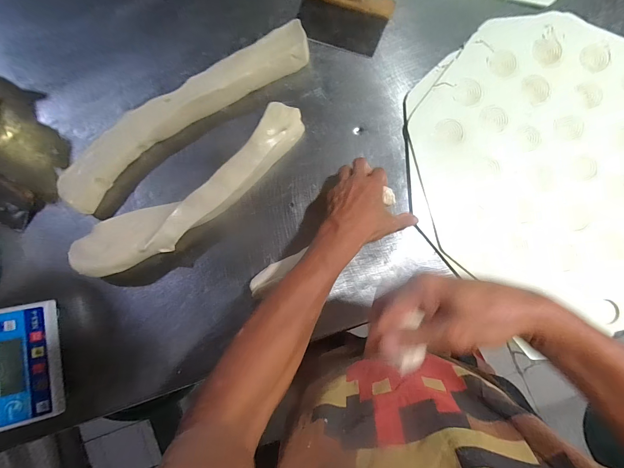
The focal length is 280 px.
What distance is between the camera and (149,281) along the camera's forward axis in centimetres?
46.8

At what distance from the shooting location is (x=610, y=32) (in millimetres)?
422

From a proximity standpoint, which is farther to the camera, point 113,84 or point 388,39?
point 113,84

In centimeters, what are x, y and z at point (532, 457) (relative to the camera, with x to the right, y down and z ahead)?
(15.6, 15.8, 19.8)

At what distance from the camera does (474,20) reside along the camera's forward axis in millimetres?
441

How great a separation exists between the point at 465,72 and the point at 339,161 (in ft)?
0.771

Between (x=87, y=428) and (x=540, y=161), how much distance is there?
1736 mm

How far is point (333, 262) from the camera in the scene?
32.3 centimetres

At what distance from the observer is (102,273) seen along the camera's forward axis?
0.440 metres

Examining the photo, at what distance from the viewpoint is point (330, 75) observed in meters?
0.473

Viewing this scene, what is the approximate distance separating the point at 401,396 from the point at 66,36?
769mm

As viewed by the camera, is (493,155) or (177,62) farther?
(177,62)

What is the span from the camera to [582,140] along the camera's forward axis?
0.422 metres

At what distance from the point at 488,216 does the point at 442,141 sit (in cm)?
13.6

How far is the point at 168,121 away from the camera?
0.472 meters

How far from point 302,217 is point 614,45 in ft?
1.761

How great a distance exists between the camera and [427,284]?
249 millimetres

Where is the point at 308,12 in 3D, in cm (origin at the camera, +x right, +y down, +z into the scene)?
(-0.6, -36.5, 47.0)

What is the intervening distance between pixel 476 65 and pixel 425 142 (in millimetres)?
144

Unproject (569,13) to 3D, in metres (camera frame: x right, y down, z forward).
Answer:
(0.393, -0.338, 0.429)

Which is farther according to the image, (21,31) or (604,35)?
(21,31)
